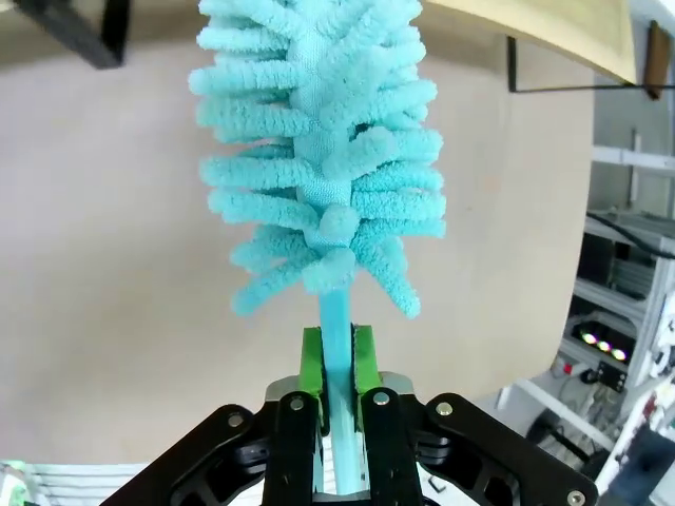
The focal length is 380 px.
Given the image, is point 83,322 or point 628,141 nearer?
point 83,322

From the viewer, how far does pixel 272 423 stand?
4.03 inches

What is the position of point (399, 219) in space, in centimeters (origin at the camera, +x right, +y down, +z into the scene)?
(1.7, -1.1, 10.7)

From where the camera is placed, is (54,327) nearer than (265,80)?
No

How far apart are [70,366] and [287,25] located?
36.0cm

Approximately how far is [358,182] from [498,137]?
0.345 meters

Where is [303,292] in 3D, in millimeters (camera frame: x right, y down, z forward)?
(-34, 31, 355)

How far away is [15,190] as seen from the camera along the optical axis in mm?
238

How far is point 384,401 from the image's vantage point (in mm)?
104

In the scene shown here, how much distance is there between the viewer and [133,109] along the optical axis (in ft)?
0.854

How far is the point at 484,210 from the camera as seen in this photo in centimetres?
40.0

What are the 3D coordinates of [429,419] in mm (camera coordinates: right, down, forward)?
(25, 44, 97)

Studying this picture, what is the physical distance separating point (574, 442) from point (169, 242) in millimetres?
2895

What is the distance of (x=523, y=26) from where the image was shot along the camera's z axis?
0.177 meters

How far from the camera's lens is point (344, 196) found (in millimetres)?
98

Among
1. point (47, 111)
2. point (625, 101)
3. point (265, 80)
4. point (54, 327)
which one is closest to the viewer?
point (265, 80)

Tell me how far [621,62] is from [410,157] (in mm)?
259

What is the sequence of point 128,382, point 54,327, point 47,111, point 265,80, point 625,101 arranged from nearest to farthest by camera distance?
point 265,80, point 47,111, point 54,327, point 128,382, point 625,101

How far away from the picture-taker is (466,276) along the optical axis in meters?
0.417

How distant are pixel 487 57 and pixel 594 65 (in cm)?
15.9

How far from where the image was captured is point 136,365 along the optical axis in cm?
31.7

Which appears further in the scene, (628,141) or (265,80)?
(628,141)

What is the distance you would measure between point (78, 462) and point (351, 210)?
1.457ft
